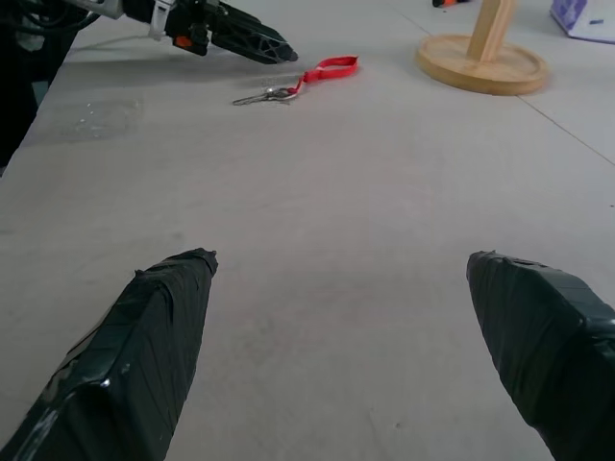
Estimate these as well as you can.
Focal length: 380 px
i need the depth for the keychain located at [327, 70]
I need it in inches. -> 13.2in
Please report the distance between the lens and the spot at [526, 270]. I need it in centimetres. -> 7.8cm
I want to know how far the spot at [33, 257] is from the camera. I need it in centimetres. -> 18.6cm
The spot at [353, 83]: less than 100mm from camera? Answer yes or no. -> No
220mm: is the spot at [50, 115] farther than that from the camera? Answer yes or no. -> Yes
